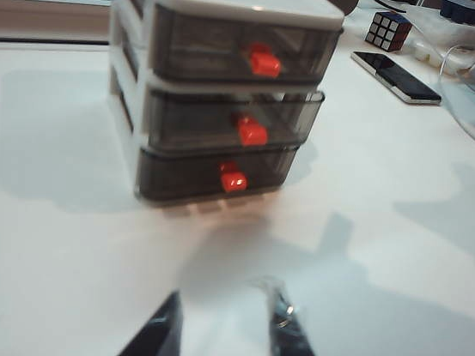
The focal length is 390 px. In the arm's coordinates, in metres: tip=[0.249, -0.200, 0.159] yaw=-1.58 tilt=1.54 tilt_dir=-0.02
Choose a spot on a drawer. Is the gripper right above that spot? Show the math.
Drawer: at (216, 81)
Spot straight below the gripper: below the image
Gap right in the image ≈ -0.022 m
Gap up in the image ≈ 0.177 m
Image right, in the arm's axes = (cos(yaw), sin(yaw)) = (cos(-1.58), sin(-1.58)) = (-0.009, -1.000)
Image up, in the arm's axes = (-sin(yaw), cos(yaw)) = (1.000, -0.009)
Move = gap right × image right + gap up × image up = -0.022 × (-0.009, -1.000) + 0.177 × (1.000, -0.009) = (0.177, 0.020) m
Goal = tip + move = (0.249, -0.200) + (0.177, 0.020) = (0.426, -0.180) m
Length of the move = √(0.177² + 0.020²) = 0.178 m
Lined up (within 0.02 m)? 0.178 ≥ 0.02, so no
